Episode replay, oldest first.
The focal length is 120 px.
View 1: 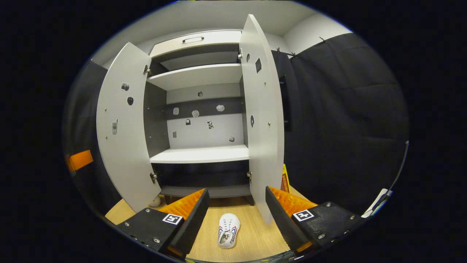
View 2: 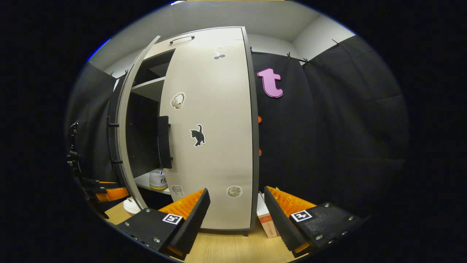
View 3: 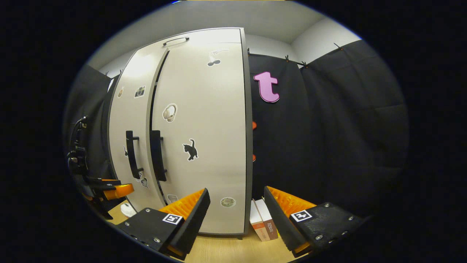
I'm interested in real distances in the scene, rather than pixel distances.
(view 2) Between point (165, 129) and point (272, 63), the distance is 1006mm.
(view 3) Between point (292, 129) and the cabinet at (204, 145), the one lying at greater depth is point (292, 129).
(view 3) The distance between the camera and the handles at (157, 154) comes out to 224mm.
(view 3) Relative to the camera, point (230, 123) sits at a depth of 275mm.
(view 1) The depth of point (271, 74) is 188mm.
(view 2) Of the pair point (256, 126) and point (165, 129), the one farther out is point (256, 126).
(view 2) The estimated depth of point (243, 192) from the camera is 280mm.
